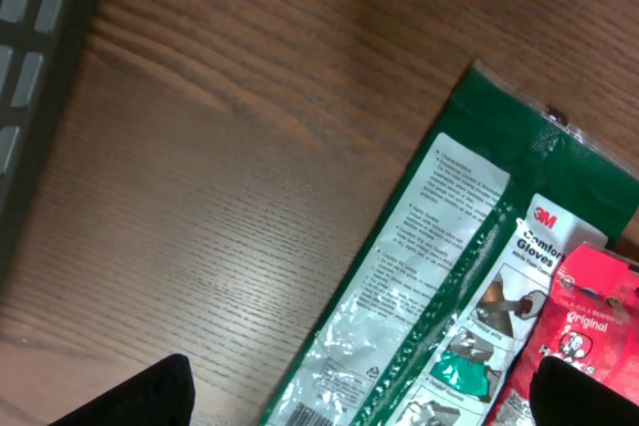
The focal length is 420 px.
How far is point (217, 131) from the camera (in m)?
0.247
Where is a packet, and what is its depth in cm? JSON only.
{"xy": [512, 193], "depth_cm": 25.1}
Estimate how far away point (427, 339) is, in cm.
26.6
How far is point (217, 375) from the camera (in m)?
0.282
